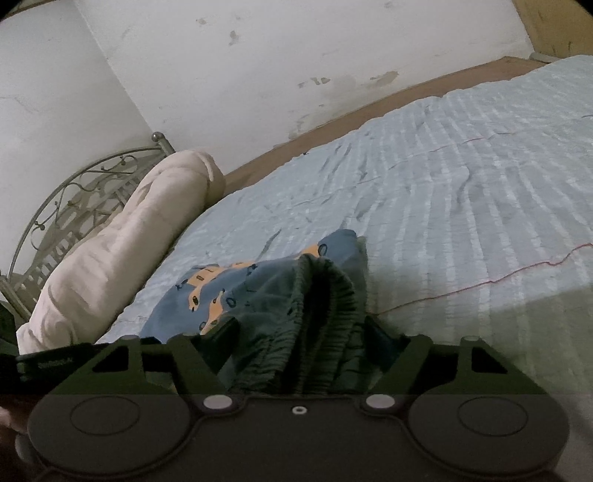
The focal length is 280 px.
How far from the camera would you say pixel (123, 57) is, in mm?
approximately 1357mm
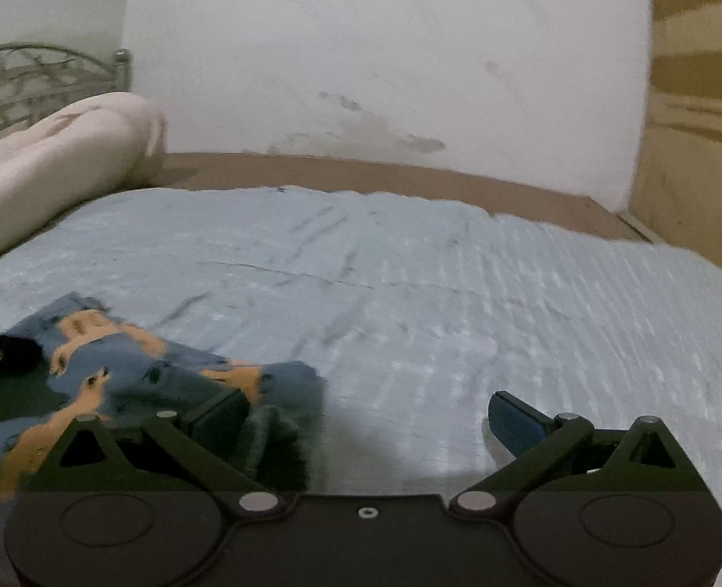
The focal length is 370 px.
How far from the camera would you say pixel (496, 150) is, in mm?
approximately 1228mm
